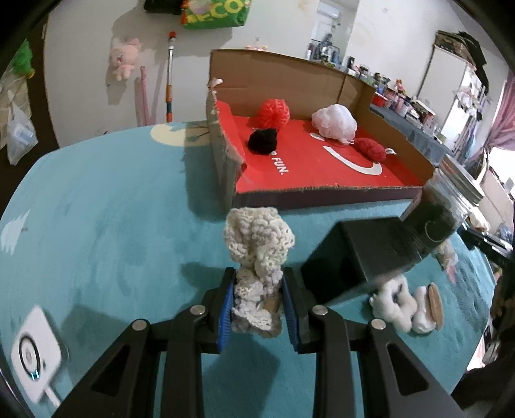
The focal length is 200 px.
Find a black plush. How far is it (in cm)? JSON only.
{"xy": [263, 140], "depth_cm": 23.9}
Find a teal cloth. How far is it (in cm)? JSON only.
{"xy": [120, 238], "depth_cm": 14.7}
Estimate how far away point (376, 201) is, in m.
0.236
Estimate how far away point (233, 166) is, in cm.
14.1
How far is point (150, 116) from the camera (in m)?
0.971
